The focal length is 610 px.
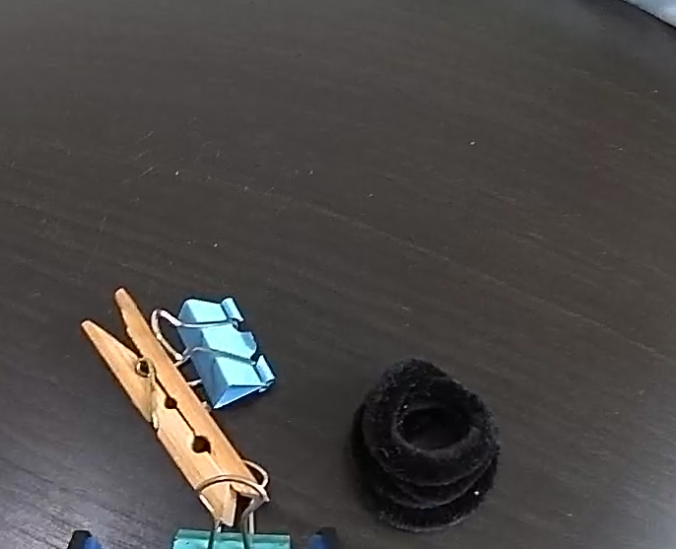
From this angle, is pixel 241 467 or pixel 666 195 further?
pixel 666 195

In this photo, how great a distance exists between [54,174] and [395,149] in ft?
0.358

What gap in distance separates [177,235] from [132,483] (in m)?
0.072

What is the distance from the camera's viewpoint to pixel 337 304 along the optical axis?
0.531ft

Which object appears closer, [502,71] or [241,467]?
[241,467]

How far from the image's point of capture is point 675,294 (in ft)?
0.594

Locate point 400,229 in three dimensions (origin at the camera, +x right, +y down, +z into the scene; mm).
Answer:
(19, -14, 178)

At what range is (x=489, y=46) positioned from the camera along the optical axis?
0.775 ft

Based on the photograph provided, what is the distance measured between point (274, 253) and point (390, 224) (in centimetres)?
3.6

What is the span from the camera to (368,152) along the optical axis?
19.4 cm

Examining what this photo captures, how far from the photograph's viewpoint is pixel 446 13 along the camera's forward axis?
9.71 inches

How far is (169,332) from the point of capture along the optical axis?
0.491ft

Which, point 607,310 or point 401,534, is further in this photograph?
point 607,310

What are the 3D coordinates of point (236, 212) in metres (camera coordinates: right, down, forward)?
(-0.029, -0.018, 0.175)

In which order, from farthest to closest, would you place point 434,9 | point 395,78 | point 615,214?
point 434,9, point 395,78, point 615,214

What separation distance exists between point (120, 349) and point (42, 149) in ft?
0.301

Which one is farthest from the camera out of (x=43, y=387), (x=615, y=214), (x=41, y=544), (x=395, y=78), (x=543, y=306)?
(x=395, y=78)

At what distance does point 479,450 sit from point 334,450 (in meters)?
0.035

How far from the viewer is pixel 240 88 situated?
0.205 m

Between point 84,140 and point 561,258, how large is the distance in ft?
0.513

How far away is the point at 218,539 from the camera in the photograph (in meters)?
0.118

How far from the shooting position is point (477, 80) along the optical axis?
0.222m

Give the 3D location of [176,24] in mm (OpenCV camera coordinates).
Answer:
(-59, -103, 225)
